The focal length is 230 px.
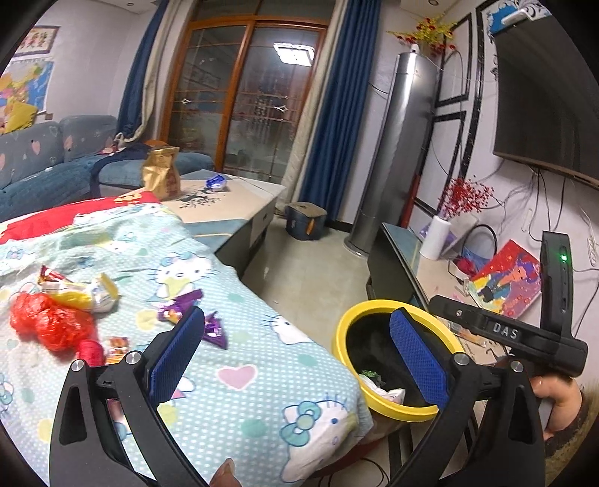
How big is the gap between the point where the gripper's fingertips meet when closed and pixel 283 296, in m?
1.107

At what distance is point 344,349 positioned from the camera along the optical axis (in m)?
0.325

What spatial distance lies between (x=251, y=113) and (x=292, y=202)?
110.7 cm

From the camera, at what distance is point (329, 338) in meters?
0.999

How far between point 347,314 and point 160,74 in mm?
3028

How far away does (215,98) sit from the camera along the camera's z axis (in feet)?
6.676

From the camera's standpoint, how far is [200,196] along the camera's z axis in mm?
1071

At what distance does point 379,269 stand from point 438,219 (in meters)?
0.421

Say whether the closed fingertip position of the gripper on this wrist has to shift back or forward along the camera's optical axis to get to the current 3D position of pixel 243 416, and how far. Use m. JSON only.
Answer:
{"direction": "forward", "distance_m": 0.021}

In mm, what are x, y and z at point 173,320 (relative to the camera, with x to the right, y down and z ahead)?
(-130, 77, 206)

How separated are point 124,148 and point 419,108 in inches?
110.83

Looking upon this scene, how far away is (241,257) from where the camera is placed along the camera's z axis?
109.3cm

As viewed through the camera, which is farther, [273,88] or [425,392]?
[273,88]

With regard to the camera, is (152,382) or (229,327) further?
(229,327)

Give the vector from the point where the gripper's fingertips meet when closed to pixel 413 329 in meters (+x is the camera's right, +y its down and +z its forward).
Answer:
(0.050, 0.001, -0.044)

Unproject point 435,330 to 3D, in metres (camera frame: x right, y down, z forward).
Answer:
(0.290, 0.177, 0.398)

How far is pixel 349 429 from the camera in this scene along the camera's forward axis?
0.576 ft

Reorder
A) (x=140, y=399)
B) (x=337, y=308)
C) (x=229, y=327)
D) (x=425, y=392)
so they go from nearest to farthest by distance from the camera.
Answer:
(x=140, y=399)
(x=425, y=392)
(x=229, y=327)
(x=337, y=308)

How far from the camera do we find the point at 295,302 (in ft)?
3.892

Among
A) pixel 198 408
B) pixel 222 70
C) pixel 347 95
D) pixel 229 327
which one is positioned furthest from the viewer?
pixel 222 70

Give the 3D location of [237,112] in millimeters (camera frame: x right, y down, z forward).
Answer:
(-663, -1448, 2141)

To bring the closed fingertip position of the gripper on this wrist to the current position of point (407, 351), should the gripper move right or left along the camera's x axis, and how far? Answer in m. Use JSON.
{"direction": "right", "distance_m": 0.049}

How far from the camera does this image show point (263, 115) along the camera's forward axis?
84.37 inches

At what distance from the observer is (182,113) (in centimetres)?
213.2

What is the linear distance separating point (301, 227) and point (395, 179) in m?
0.852

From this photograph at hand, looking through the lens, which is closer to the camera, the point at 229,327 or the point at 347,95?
the point at 229,327

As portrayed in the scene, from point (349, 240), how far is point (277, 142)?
126.0 centimetres
